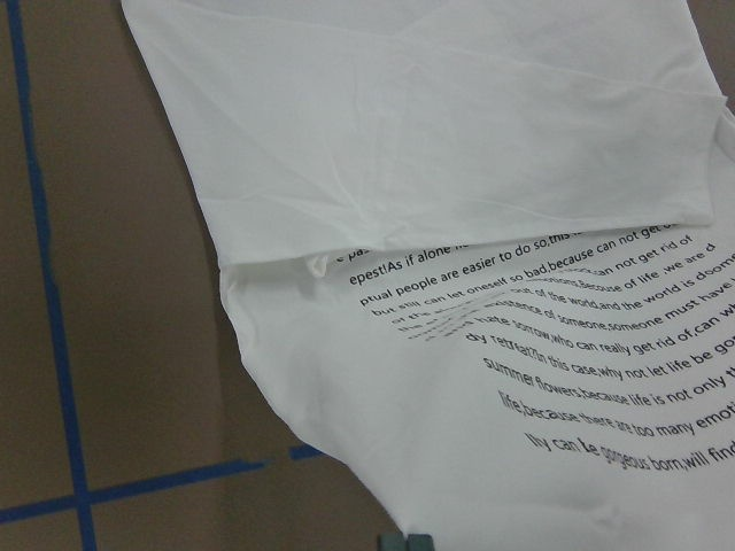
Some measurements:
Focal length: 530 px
How far does the camera sit from the point at column 165, row 370? [millimeters] Reply in plain English.
Answer:
The scene depth at the point at column 165, row 370 is 414 mm.
How far does the point at column 106, row 439 lie from the point of view of this shot? [millimeters] Reply in plain English.
Answer:
As far as I can tell, the point at column 106, row 439 is 403 mm from the camera.
Quick sanity check: the point at column 230, row 110 more than 1000 mm out from the camera? Answer yes or no.
Answer:
No
The point at column 71, row 369: more than 700 mm from the lens or not? Answer yes or no.
Answer:
No
